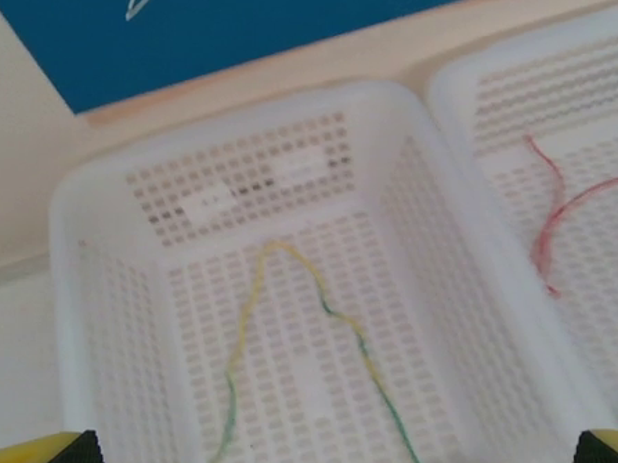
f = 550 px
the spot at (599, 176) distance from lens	448 mm
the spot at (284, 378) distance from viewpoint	393 mm
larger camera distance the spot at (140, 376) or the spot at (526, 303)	the spot at (140, 376)
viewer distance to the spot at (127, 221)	410 mm
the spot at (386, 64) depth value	418 mm
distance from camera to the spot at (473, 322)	341 mm
